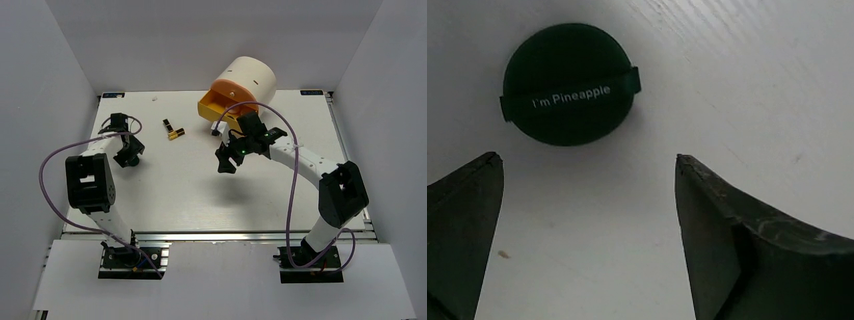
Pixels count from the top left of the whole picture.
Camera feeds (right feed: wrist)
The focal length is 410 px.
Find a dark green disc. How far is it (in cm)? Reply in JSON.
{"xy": [570, 83], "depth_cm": 15.5}
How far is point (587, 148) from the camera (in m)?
0.18
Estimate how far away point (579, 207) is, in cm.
19.5
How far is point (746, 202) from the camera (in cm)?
9.7
